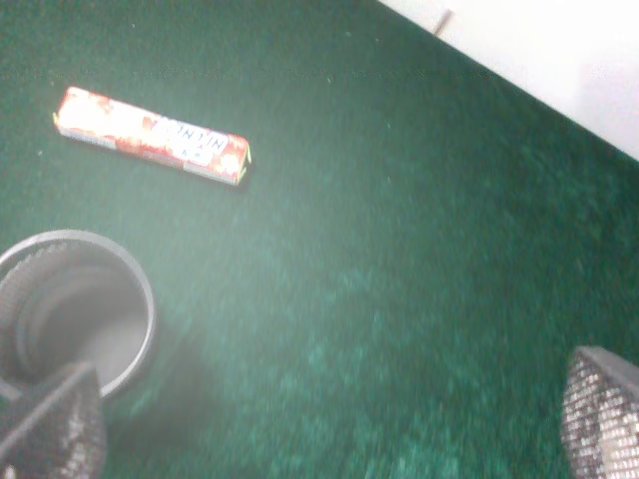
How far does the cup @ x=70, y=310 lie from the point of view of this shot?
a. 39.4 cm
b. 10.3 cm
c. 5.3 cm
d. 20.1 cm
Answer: a. 39.4 cm
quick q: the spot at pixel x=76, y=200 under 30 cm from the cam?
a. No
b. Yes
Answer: a. No
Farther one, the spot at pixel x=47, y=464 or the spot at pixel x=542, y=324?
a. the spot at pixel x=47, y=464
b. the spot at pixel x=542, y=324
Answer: b. the spot at pixel x=542, y=324
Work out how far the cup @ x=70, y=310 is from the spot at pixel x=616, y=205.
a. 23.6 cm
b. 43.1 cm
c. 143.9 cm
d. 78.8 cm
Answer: b. 43.1 cm
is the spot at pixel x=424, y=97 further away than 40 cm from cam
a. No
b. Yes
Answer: b. Yes
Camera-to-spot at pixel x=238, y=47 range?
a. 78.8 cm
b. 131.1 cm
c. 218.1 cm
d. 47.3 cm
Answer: d. 47.3 cm
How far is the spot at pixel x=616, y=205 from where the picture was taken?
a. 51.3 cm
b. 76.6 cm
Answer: a. 51.3 cm
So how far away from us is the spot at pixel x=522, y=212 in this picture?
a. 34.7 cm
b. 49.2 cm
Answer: b. 49.2 cm
